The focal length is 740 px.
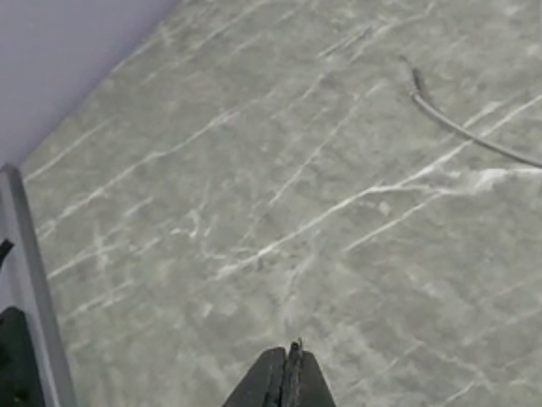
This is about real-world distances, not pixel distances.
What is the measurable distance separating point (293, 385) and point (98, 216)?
45.3 centimetres

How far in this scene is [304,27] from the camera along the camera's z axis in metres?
0.522

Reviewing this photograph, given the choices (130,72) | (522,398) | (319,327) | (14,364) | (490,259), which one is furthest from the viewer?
(130,72)

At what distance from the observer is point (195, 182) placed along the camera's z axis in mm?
499

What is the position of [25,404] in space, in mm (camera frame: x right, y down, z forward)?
(-155, 127, 463)

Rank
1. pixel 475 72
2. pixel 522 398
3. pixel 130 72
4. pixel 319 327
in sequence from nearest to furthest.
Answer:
1. pixel 522 398
2. pixel 319 327
3. pixel 475 72
4. pixel 130 72

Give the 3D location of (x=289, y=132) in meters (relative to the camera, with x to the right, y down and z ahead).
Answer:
(0.012, -0.044, 0.467)

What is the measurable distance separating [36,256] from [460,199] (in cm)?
35.8

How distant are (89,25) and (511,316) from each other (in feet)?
1.581

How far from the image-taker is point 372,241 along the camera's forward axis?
1.228 ft

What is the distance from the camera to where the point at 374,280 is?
0.359m

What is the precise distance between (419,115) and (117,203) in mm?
246

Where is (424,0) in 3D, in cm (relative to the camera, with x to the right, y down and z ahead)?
(9.4, -12.2, 45.5)

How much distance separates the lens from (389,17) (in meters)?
0.467

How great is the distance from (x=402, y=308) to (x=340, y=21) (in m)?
0.232

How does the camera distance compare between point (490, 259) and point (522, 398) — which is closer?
point (522, 398)

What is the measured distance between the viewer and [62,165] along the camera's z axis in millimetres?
636

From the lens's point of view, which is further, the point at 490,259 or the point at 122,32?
the point at 122,32

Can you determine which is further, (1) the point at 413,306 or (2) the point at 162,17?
(2) the point at 162,17

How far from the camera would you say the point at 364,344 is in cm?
34.1

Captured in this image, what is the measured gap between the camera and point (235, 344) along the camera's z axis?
39.4 cm

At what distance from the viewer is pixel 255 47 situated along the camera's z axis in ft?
1.795

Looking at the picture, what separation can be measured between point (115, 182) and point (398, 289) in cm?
28.8
